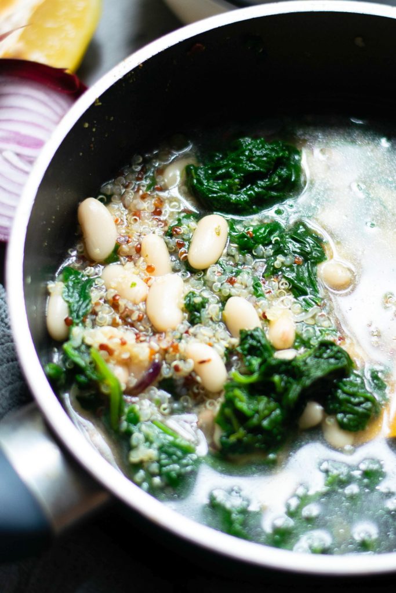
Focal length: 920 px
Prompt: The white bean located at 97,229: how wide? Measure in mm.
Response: 9 millimetres

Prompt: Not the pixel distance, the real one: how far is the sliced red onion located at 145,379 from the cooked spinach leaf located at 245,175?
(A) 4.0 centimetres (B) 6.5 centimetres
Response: B

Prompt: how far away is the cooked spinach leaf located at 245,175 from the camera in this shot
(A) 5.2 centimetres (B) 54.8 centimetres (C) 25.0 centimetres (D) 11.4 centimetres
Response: C

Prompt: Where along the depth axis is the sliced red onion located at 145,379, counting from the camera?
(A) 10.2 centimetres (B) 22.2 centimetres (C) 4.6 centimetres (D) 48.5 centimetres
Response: B

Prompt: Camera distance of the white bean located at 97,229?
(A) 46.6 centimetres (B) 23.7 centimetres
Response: B

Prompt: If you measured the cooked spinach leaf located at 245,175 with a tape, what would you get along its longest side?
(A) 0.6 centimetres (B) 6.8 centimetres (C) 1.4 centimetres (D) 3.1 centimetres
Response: D

